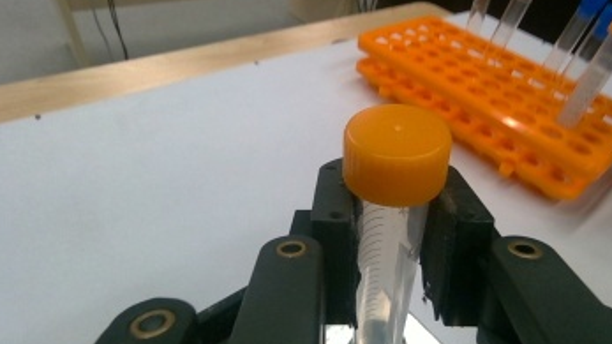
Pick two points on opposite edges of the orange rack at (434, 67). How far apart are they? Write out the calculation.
True size: about 23.5 cm
Edges: (359, 43), (610, 162)
Apparent size = sqrt((610 - 359)^2 + (162 - 43)^2) = 278 px
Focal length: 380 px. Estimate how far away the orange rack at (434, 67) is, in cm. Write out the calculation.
Depth = focal length * true size / apparent size = 380 * 23.5 / 278 = 32.1 cm
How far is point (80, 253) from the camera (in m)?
0.224
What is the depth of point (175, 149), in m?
0.299
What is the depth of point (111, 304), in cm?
20.4
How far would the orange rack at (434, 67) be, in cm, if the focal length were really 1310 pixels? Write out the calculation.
Depth = focal length * true size / apparent size = 1310 * 23.5 / 278 = 110.7 cm
